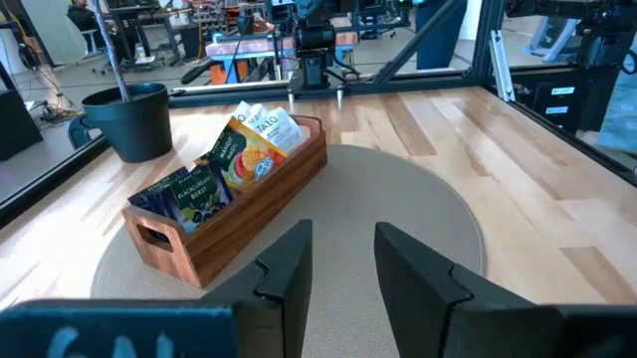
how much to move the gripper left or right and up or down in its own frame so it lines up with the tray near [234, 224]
Left 0.093 m, then down 0.087 m
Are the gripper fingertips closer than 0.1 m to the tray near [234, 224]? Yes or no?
No
